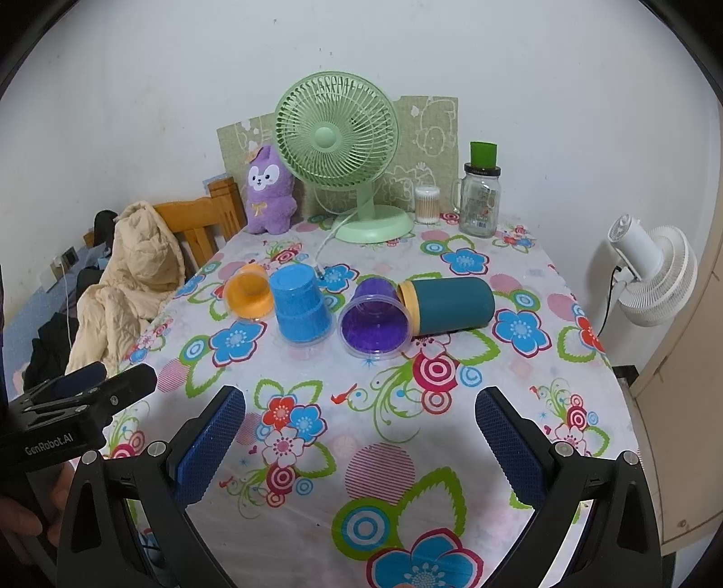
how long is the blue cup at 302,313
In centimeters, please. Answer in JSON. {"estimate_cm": 9.5}
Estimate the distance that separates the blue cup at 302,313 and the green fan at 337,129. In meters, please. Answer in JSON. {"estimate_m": 0.285}
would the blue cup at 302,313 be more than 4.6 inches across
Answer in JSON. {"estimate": false}
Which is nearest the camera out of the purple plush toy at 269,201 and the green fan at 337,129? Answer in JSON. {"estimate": "green fan"}
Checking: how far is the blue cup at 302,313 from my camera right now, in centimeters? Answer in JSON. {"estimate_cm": 30.6}
